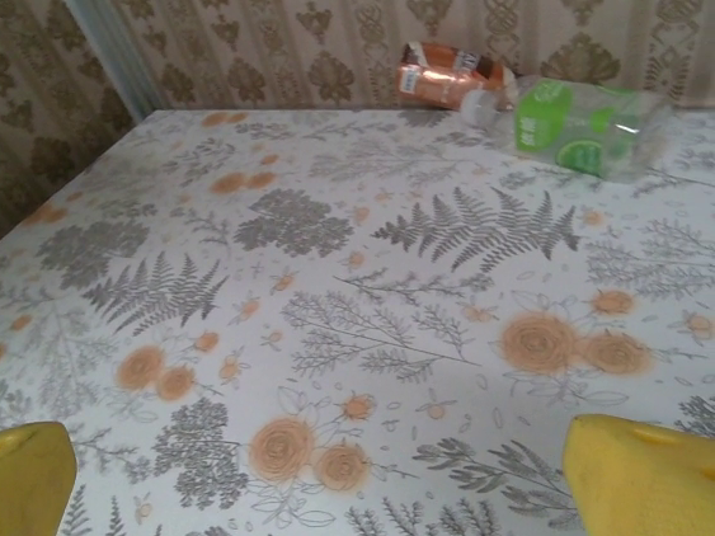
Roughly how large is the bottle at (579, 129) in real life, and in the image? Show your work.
True span ≈ 16.4 cm
Edges: (459, 112), (663, 141)
Apparent span = √((663 - 459)² + (141 - 112)²) = 206 px
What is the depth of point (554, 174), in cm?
41.2
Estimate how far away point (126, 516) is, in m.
0.303
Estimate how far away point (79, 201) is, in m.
0.635
